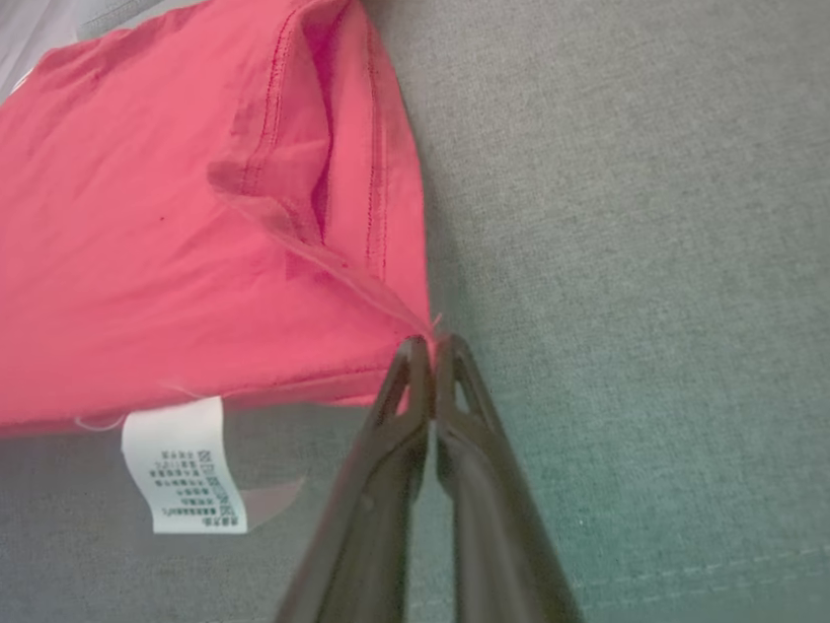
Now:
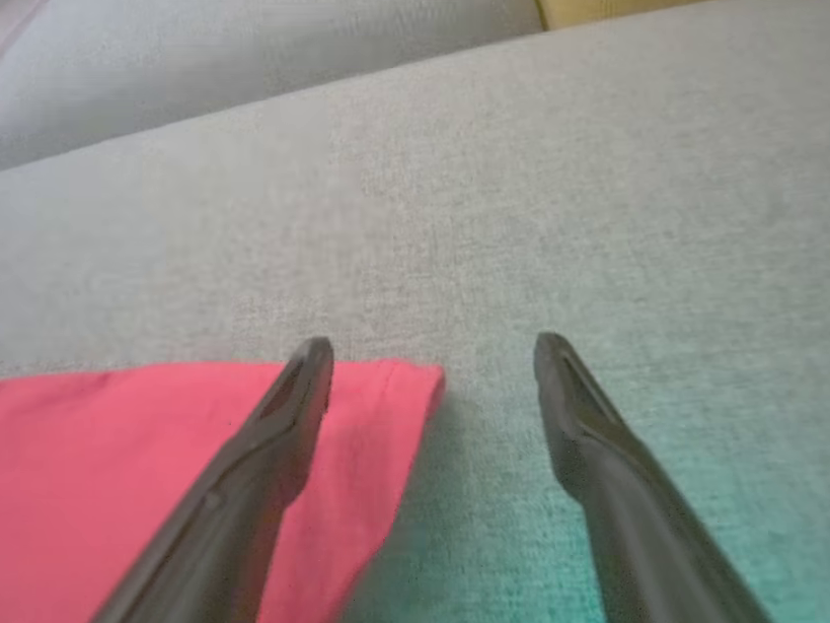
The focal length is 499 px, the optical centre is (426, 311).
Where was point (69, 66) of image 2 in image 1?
out of view
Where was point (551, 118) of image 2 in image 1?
out of view
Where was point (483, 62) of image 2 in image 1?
out of view
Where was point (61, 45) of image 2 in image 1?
out of view
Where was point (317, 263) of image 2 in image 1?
out of view
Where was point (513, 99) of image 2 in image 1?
out of view
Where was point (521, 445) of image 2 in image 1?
out of view
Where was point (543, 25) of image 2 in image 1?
out of view
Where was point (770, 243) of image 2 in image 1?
out of view
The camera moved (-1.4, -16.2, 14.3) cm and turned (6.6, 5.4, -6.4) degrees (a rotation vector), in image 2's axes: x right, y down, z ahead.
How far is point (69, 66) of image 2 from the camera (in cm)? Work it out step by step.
Match in image 1: out of view, so can't triangulate
Depth by eye ≈ 43.3 cm
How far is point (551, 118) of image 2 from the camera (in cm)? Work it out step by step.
Match in image 1: out of view, so can't triangulate
Depth by eye ≈ 19.7 cm
